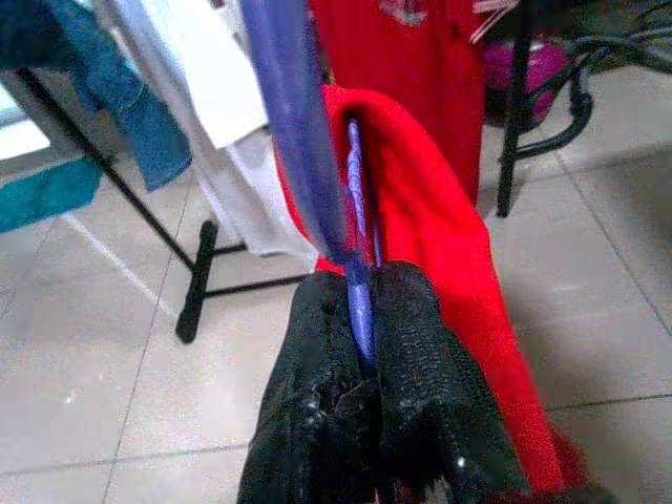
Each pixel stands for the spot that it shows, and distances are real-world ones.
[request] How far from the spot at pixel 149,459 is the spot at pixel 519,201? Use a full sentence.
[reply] From the spot at pixel 519,201 to the spot at pixel 149,459 it is 103.0 centimetres.
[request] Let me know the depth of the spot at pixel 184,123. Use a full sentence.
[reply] The spot at pixel 184,123 lies at roughly 70.2 centimetres from the camera.
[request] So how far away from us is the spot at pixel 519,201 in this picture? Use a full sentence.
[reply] In this image, the depth of the spot at pixel 519,201 is roughly 108.8 centimetres.
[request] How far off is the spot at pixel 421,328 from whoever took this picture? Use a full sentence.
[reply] Looking through the camera, the spot at pixel 421,328 is about 6.8 centimetres away.
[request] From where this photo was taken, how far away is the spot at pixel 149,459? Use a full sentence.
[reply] The depth at the spot at pixel 149,459 is 85.6 centimetres.
